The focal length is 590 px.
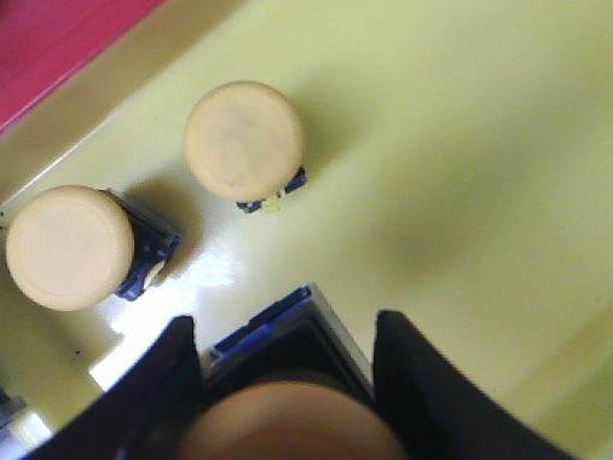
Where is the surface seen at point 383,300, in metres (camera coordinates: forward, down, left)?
(0.265, 0.031, -0.034)

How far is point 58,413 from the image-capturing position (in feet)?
0.781

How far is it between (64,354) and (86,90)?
114 millimetres

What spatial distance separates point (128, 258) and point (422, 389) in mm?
125

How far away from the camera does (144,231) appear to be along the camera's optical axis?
22.5cm

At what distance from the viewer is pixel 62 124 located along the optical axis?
24.8cm

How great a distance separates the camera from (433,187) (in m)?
0.265

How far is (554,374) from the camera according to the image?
0.861ft

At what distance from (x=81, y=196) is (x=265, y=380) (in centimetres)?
11.0

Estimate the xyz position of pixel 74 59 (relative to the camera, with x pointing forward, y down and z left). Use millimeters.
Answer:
(234, -68, 93)

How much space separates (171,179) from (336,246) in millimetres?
80

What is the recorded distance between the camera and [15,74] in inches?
10.38

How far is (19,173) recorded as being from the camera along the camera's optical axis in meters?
0.253

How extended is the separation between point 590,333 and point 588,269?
2.7 cm

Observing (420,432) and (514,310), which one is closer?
(420,432)

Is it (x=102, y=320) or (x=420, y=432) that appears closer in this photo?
(x=420, y=432)

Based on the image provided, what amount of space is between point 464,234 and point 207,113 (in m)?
0.133

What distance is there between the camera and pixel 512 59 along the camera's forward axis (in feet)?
0.872

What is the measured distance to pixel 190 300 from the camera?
264 mm

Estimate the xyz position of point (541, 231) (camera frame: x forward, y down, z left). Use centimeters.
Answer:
(26.4, 0.1, -10.2)
